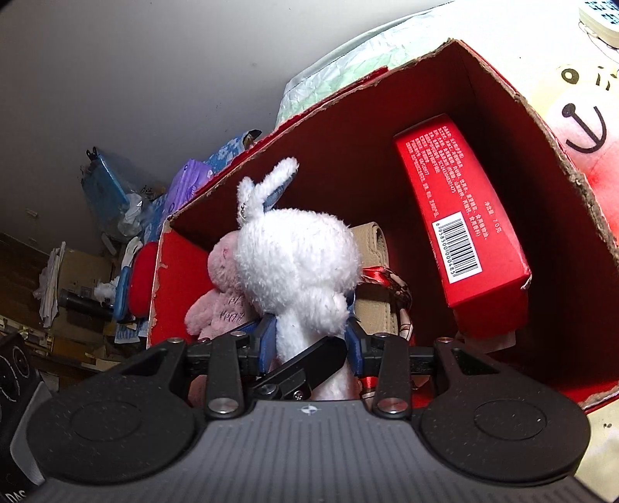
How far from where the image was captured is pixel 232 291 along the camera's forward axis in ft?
0.676

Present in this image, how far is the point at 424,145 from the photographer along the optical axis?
0.164 metres

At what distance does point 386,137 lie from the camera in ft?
0.607

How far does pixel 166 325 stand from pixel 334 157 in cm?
19.2

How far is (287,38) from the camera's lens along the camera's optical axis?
419 mm

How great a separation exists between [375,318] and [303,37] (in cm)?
48.9

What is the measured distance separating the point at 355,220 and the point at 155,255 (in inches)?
17.94

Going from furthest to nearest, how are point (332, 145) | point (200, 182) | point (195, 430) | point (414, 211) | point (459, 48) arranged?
point (200, 182) > point (414, 211) > point (332, 145) > point (459, 48) > point (195, 430)

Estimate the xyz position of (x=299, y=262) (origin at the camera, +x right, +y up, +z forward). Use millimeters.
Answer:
(-5, -5, 140)

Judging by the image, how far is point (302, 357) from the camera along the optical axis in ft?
0.353

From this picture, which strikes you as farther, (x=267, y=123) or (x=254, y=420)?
(x=267, y=123)

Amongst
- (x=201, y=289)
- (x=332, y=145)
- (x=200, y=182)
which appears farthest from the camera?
(x=200, y=182)

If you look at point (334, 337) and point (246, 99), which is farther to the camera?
point (246, 99)

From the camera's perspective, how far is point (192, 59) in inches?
17.68

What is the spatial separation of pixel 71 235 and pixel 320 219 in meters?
1.651

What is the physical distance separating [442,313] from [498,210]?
0.318 feet

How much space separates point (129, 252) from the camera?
28.39 inches

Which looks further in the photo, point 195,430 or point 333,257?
point 333,257

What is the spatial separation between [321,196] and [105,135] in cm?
75.4

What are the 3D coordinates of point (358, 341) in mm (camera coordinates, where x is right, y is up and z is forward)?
(18, -33, 101)

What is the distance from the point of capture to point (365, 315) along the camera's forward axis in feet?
0.641

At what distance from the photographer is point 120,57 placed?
0.409 meters

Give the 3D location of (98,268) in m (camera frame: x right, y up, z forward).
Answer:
(-0.850, -0.068, 0.929)
